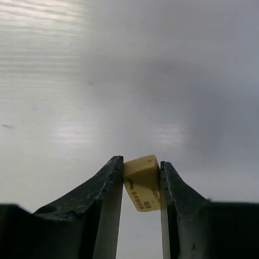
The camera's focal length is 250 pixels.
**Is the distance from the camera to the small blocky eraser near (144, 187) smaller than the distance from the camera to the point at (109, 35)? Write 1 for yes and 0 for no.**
1

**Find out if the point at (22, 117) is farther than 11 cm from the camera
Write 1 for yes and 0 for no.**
1

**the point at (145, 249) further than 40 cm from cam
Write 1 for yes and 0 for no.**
0

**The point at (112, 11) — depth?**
18.6 cm

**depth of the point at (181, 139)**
23.5 cm

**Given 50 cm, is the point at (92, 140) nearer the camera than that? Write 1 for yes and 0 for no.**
1

